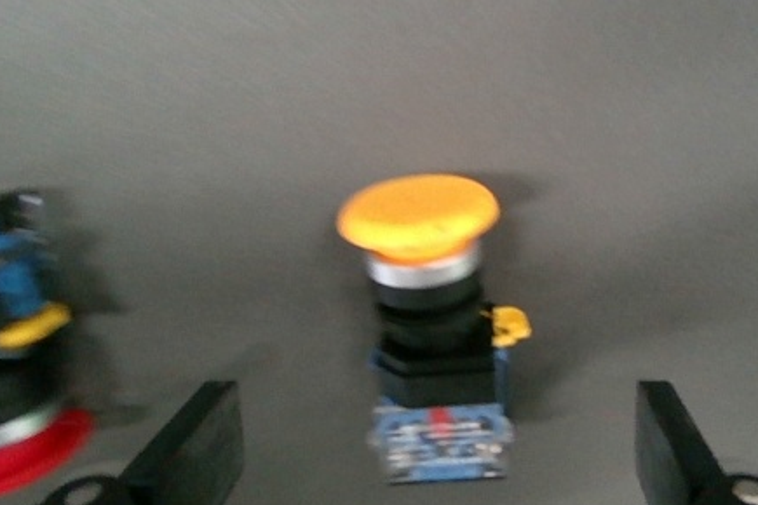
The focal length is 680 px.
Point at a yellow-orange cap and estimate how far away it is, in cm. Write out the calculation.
Pixel: (417, 218)
Endpoints: (340, 234), (497, 203)
Size in the image = √((497 - 340)² + (234 - 203)²) = 160 px
True size ≈ 3.9 cm
Depth = focal length × true size / size in the image = 680 × 3.9 / 160 = 16.6 cm
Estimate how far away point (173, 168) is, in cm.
18.6
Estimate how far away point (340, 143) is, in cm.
18.3
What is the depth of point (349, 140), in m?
0.183
